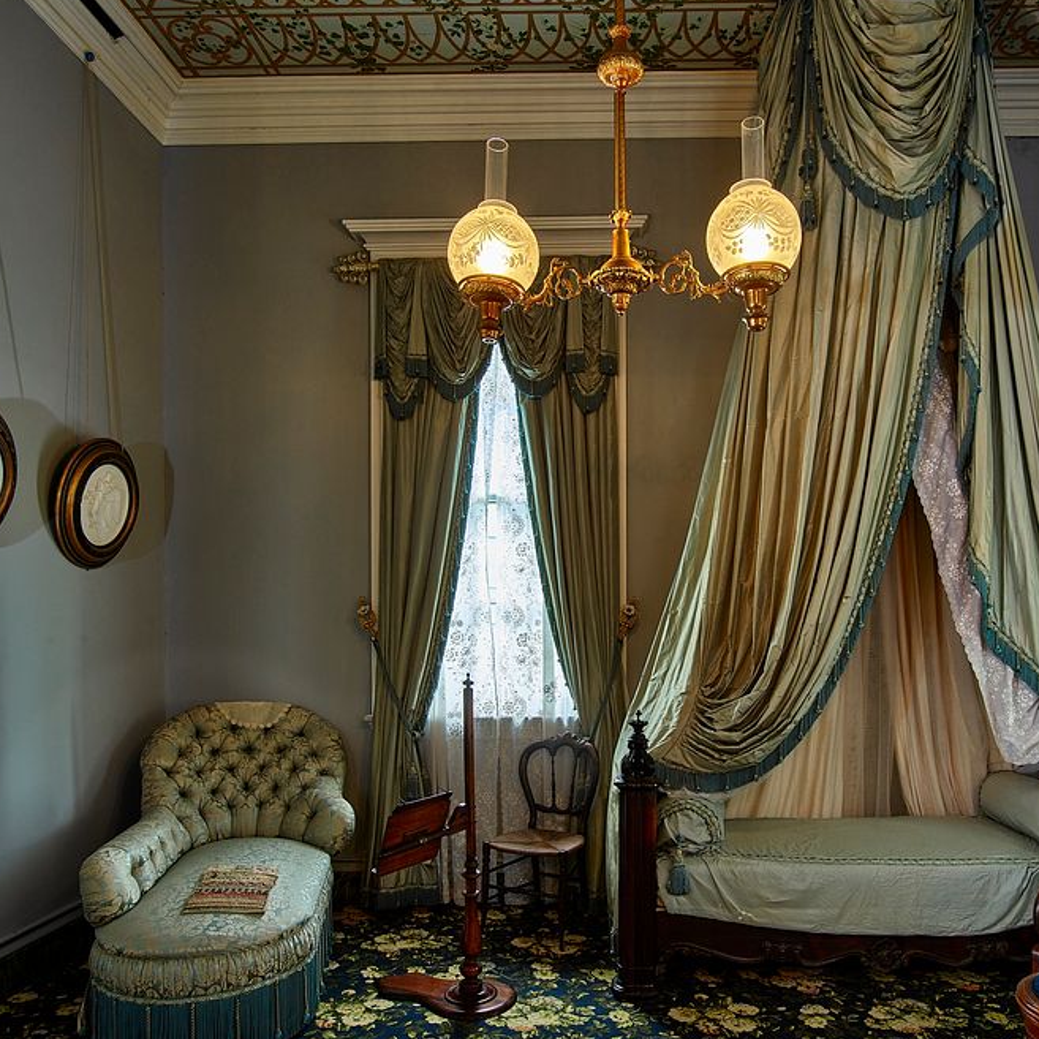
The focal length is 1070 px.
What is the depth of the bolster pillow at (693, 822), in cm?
385.7
